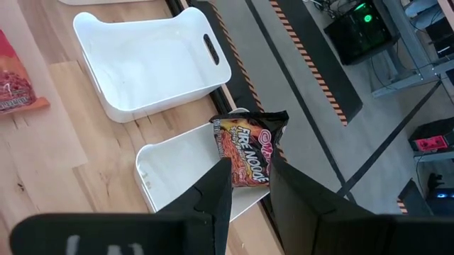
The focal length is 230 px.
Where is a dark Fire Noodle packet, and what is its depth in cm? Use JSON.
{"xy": [248, 148], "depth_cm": 32.6}
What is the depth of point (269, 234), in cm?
41.8
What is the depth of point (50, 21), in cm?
33.4
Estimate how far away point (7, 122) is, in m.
0.278
